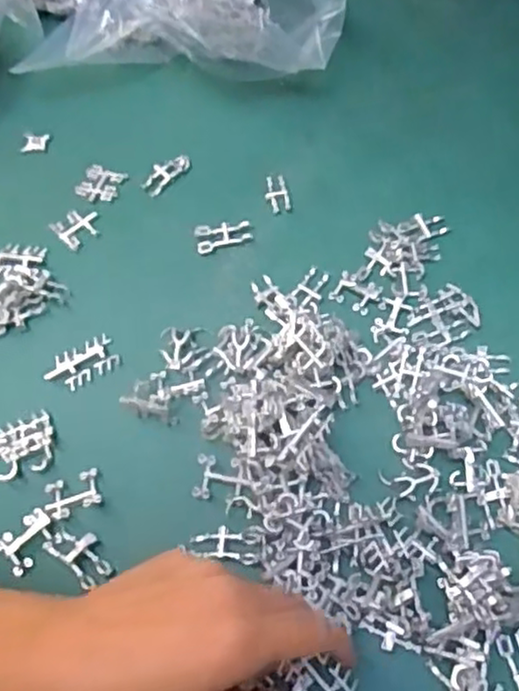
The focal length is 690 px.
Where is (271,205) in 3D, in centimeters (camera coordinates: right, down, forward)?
(1.0, -8.9, 43.8)

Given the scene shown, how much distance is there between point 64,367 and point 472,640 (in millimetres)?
255

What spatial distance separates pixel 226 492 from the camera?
13.99 inches

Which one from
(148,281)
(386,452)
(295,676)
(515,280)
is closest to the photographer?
(295,676)

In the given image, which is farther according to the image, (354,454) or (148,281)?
(148,281)

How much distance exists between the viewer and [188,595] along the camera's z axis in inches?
10.47

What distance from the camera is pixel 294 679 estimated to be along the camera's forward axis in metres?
0.306

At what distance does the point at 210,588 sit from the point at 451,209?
0.873 feet

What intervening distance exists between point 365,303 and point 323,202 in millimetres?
83

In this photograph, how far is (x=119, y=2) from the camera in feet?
1.446

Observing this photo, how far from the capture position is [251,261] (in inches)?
16.63

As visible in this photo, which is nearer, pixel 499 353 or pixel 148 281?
pixel 499 353

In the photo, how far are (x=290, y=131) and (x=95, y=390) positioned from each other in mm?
212

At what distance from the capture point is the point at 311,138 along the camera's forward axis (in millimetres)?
457

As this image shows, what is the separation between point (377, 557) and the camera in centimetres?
32.2

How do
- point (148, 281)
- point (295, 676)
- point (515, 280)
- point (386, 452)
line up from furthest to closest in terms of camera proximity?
point (148, 281), point (515, 280), point (386, 452), point (295, 676)

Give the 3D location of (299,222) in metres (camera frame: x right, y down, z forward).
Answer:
(0.027, -0.078, 0.432)

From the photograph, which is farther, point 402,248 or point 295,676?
point 402,248

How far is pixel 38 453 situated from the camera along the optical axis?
1.239 feet

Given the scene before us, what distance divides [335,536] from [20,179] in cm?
31.7

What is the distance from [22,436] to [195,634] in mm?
174

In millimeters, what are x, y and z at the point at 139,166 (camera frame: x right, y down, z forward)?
(-76, -118, 468)

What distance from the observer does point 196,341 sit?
0.400m
